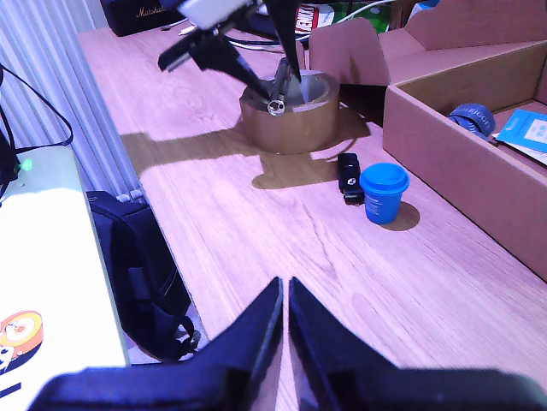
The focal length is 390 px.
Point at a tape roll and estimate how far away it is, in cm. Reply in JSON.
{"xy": [306, 128], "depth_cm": 39.5}
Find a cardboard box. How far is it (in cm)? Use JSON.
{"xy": [494, 184], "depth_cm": 27.7}
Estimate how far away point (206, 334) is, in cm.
26.2
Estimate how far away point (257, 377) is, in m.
0.079
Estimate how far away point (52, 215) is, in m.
0.380
